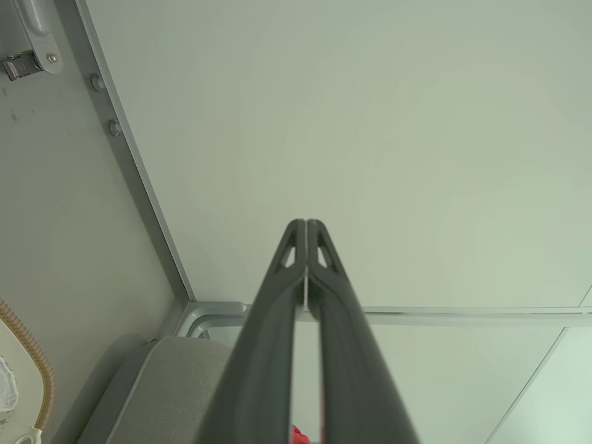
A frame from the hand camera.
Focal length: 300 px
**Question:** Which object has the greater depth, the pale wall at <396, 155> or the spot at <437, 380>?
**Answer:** the spot at <437, 380>

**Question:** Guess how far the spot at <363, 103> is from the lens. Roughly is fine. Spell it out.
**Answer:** fifty-six centimetres

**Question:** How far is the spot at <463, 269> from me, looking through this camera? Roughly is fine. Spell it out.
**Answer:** seventy-five centimetres

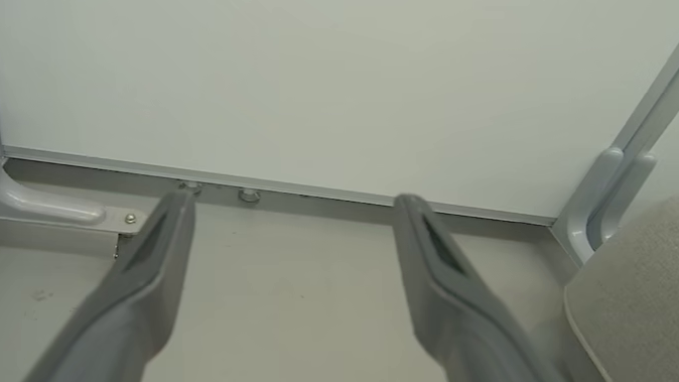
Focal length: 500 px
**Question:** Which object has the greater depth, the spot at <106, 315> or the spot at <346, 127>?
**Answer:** the spot at <346, 127>

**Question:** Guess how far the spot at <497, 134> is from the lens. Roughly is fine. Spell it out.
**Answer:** eighty centimetres

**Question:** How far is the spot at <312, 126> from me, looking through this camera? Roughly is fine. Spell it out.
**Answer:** seventy-three centimetres

